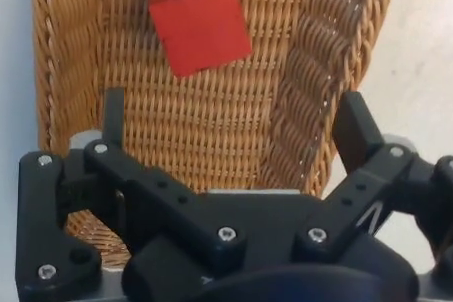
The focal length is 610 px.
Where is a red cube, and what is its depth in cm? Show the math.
Position in the image: (200, 12)
Opposite edges: (155, 27), (240, 3)
Size in pixels = sqrt((240 - 155)^2 + (27 - 3)^2) = 88 px
Real size: about 5.0 cm
Distance from the camera = focal length * real size / size in pixels = 610 * 5.0 / 88 = 34.7 cm
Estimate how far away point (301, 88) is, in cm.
41.4
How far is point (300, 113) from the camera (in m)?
0.420
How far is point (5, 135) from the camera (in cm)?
48.2
